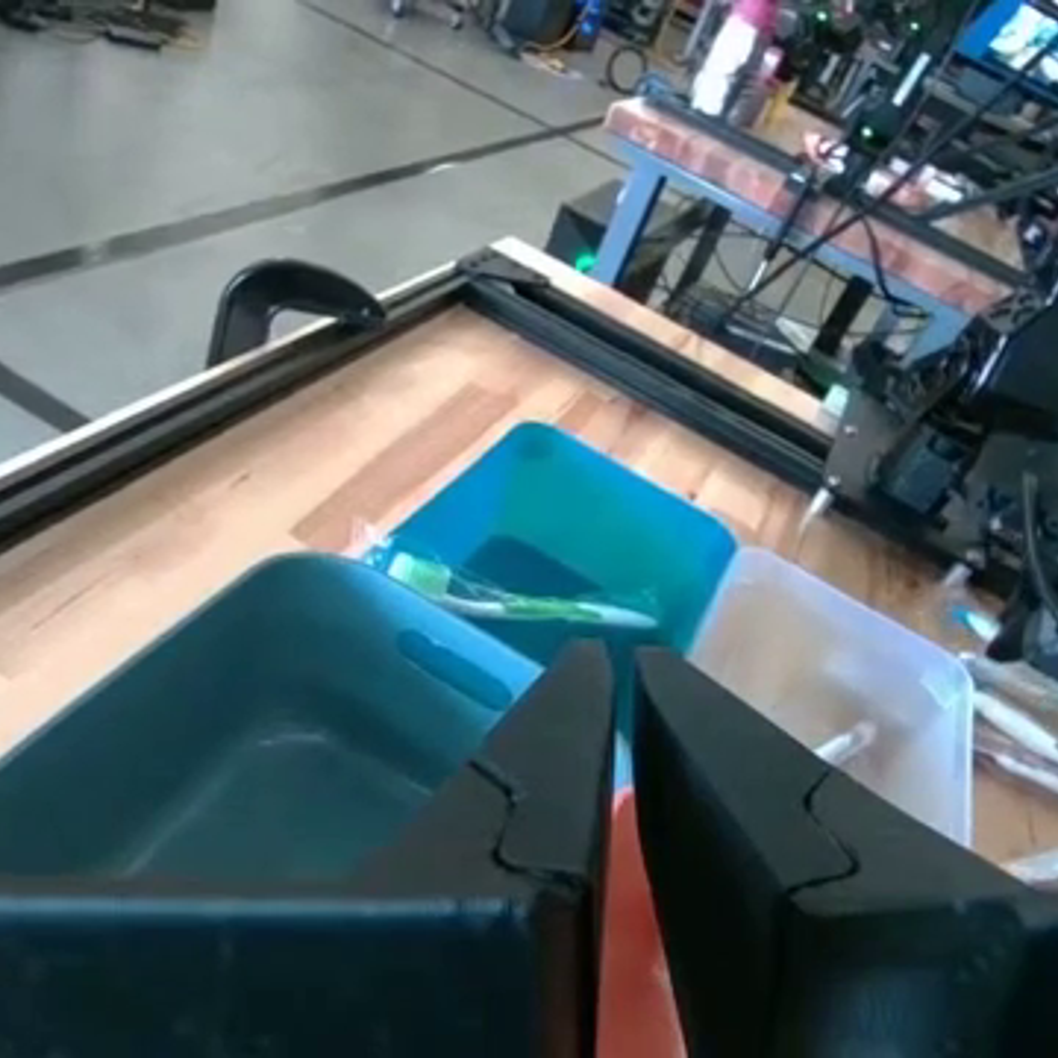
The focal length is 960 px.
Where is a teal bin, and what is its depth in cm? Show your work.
Position in the image: (551, 524)
Edge pixels: (448, 488), (696, 629)
Size in the image = √((696 − 448)² + (629 − 488)²) = 285 px
Physical size ≈ 14.3 cm
Depth = focal length × physical size ÷ size in the image = 960 × 14.3 ÷ 285 = 48.2 cm
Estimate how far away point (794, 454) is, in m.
0.716
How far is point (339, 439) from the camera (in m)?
0.541
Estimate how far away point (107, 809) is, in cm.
29.0
